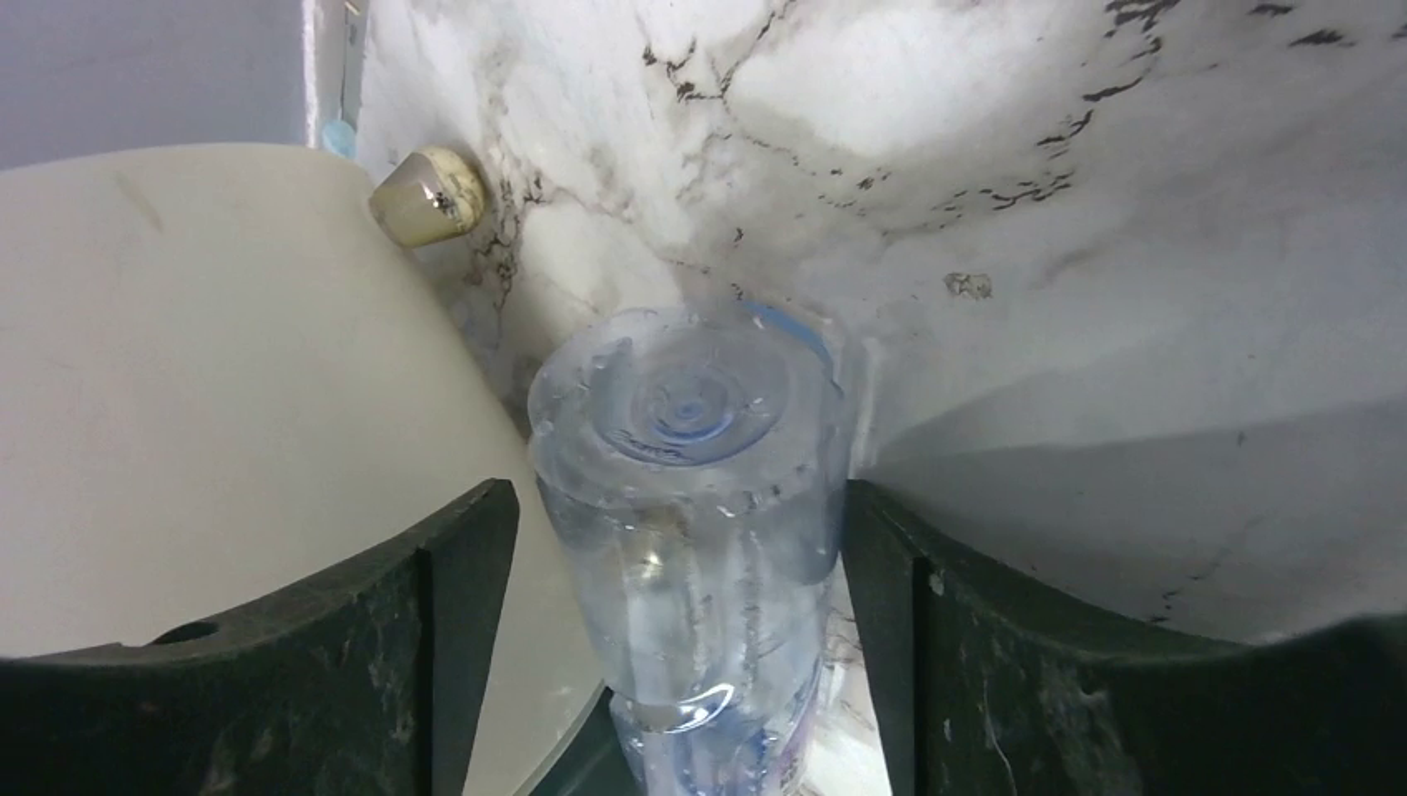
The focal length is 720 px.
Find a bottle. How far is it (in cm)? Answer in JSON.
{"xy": [691, 415], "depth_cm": 12.1}
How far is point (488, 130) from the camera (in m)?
0.191
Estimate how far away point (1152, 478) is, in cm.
9.7
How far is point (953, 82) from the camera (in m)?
0.089
